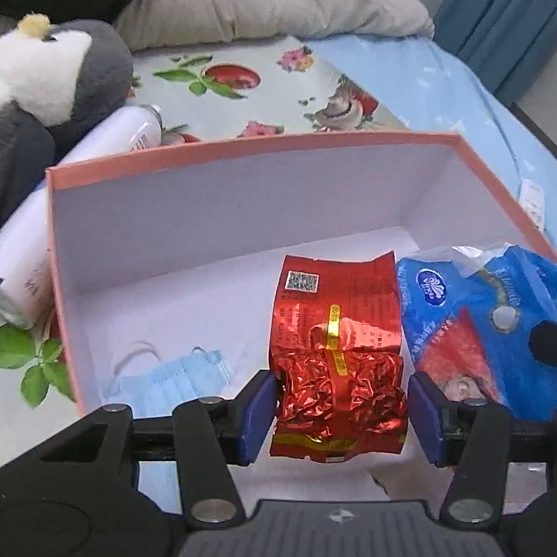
Consider two claims. First: the light blue face mask is farther from the lens than the red foil packet @ (336, 333). Second: the red foil packet @ (336, 333) is farther from the lens than the light blue face mask. Which one is correct, the first claim or the second claim?
1. the first claim
2. the second claim
1
After releasing the red foil packet @ (336, 333), which way in the camera image should the wrist move to get to the light blue face mask, right or left?
1. left
2. right
1
With left and right reversed by mistake, which of the red foil packet @ (336, 333) or the light blue face mask would be picked as 'the one on the right'?
1. the light blue face mask
2. the red foil packet
1
In a camera frame with z pointing forward, is the z-offset from the light blue face mask to the red foil packet @ (336, 333) negative or positive?
1. positive
2. negative
2
